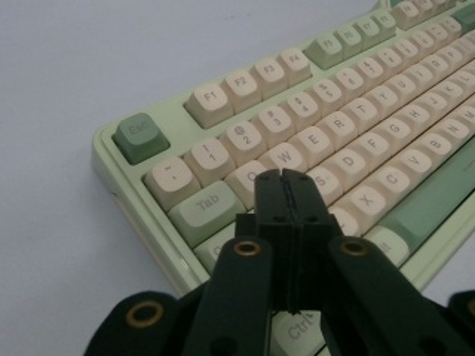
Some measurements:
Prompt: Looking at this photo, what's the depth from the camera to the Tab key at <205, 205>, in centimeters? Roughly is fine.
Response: roughly 13 centimeters

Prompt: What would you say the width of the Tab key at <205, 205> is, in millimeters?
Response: roughly 17 millimeters

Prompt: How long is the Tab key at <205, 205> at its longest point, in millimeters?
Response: roughly 26 millimeters

